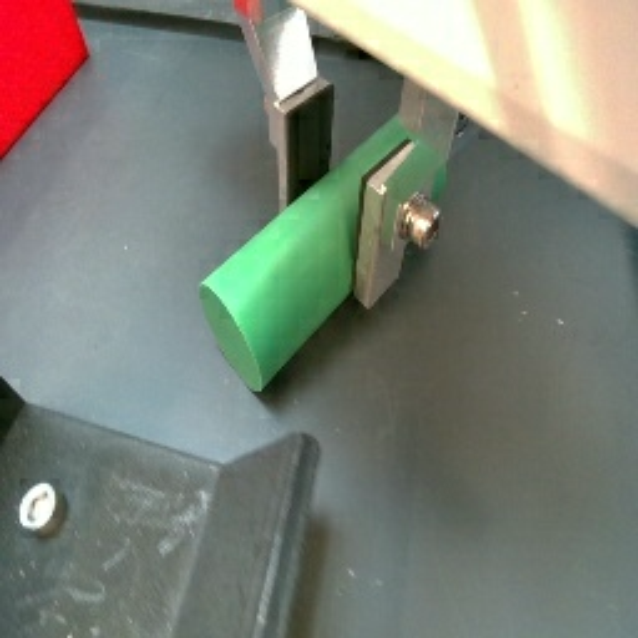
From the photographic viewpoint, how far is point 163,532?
0.11 metres

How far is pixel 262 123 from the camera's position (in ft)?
0.69

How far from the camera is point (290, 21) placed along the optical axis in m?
0.13

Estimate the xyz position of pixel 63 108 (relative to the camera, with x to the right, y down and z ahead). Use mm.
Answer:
(-142, -92, 222)

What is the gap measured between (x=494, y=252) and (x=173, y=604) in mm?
152

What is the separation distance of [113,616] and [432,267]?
140mm

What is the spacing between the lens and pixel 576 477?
0.12m

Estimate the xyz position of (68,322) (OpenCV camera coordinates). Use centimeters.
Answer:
(-9.5, 0.0, 15.2)

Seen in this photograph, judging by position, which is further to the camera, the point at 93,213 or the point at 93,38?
the point at 93,38

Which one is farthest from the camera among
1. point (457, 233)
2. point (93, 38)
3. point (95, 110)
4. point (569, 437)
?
point (93, 38)

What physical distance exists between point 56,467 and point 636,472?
179 millimetres

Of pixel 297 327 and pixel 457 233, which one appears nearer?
pixel 297 327

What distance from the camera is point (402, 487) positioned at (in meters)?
0.12

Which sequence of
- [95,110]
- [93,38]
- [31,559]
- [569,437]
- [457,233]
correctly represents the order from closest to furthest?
[31,559]
[569,437]
[457,233]
[95,110]
[93,38]

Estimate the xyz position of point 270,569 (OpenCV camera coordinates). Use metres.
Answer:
(-0.008, 0.037, 0.077)

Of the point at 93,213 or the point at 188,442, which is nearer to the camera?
the point at 188,442

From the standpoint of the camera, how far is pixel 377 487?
0.395ft

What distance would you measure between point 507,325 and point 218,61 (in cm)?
20.5

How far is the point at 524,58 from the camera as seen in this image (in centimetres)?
6.2

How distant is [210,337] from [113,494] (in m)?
0.05

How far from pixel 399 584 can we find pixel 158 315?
112 millimetres

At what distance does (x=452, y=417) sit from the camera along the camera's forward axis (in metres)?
0.13

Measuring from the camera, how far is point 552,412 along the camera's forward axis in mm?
131
